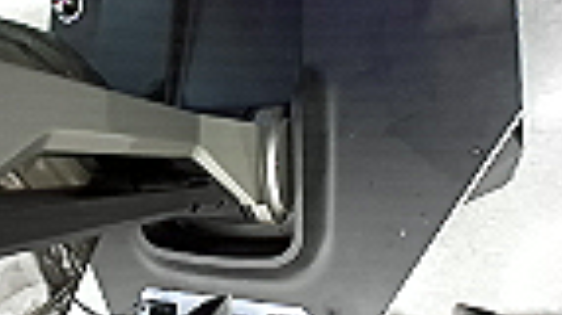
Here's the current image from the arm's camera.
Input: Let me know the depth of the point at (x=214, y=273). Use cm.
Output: 46.2 cm
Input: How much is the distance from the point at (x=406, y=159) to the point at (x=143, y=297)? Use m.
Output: 0.361 m
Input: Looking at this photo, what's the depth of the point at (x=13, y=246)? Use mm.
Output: 148 mm
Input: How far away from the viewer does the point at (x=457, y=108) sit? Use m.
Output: 0.373 m
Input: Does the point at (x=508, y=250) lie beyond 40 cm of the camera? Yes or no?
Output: Yes
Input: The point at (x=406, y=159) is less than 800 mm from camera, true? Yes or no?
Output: Yes
